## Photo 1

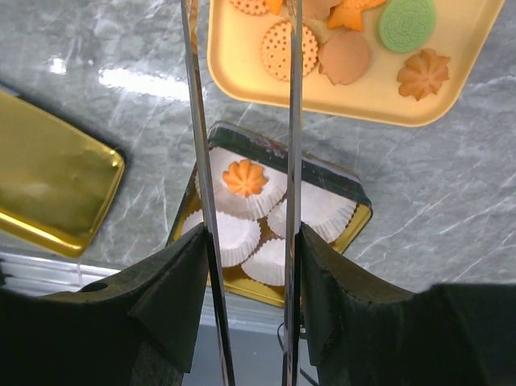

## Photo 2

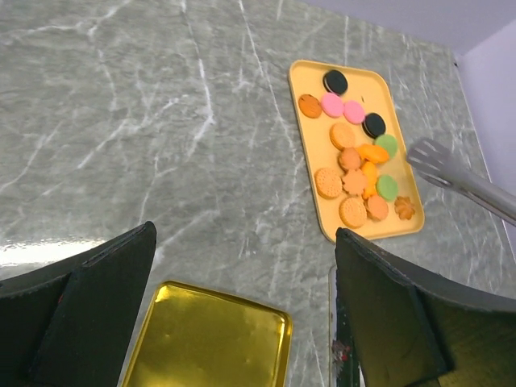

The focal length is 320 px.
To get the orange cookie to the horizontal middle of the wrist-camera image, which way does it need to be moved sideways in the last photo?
left

